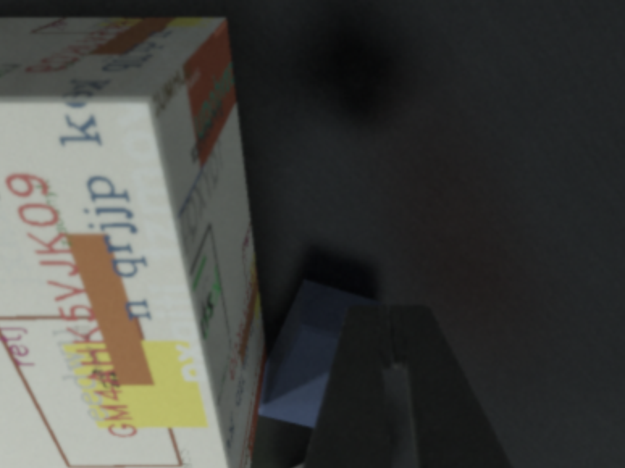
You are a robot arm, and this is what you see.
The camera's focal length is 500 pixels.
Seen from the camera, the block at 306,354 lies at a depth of 0.173 meters.
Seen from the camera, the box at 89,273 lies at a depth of 0.103 meters.
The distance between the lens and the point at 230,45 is 0.144 meters.
